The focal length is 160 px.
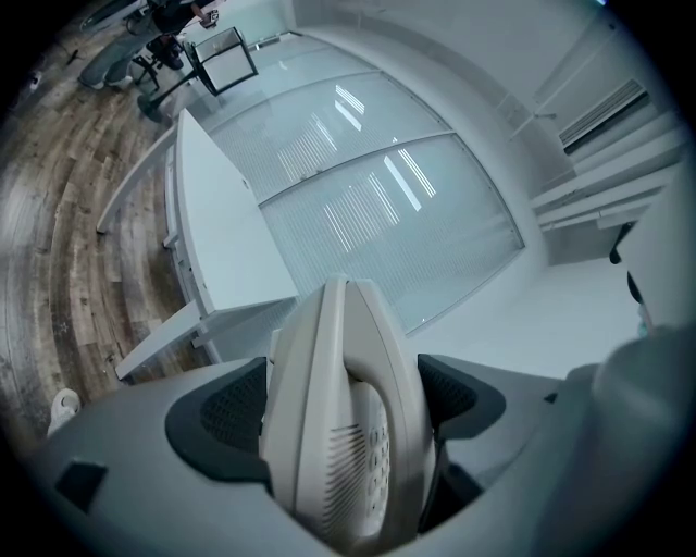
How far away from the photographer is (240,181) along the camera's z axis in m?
0.729

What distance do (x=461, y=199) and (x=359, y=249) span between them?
833 millimetres

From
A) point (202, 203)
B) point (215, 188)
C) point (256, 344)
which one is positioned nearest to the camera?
point (202, 203)

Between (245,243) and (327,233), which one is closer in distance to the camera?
(245,243)

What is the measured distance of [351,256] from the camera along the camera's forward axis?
2.994 feet

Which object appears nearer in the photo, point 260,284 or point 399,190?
point 260,284

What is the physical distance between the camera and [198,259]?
0.859 feet

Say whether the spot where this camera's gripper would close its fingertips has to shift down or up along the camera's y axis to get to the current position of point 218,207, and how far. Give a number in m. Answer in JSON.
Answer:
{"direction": "up", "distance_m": 0.279}

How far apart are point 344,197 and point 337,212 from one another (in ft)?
0.361

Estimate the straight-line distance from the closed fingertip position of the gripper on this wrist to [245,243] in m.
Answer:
0.588

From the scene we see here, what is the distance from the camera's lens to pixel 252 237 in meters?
0.616

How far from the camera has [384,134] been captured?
96.7 centimetres

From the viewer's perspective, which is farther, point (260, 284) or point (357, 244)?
point (357, 244)

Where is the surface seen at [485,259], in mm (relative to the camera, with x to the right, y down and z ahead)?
(930, -125, 925)

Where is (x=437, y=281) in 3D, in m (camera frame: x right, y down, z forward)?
(0.532, 0.021, 0.911)

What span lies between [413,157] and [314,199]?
77.0 cm

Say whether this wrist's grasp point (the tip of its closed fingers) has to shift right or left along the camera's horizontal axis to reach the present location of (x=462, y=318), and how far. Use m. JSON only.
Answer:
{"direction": "right", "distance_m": 0.679}

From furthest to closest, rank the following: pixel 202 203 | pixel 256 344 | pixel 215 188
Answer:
pixel 256 344 → pixel 215 188 → pixel 202 203

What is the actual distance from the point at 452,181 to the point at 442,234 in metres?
0.458

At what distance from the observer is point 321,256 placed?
906 millimetres

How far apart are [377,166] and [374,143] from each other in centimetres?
21.6

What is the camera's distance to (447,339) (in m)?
0.848

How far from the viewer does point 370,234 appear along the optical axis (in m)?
0.926

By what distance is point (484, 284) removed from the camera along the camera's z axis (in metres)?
0.887

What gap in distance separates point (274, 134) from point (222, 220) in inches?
40.99

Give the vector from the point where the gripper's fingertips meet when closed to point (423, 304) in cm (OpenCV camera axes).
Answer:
(42.6, 10.0, 78.8)

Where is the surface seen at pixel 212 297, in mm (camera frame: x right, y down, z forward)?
(-262, 38, 263)
